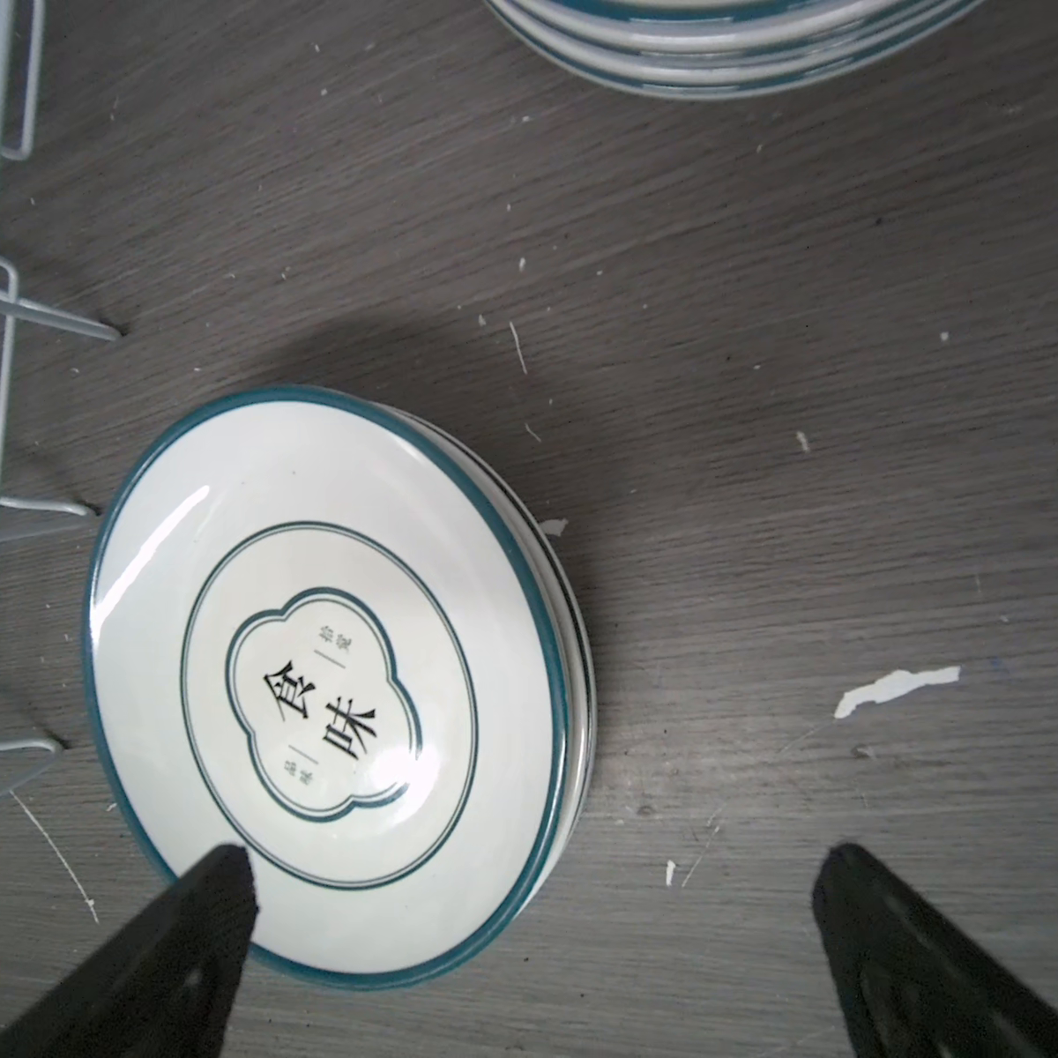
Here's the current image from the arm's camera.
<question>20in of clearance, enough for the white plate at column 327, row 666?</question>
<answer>yep</answer>
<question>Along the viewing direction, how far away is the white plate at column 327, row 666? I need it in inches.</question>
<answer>7.4in</answer>
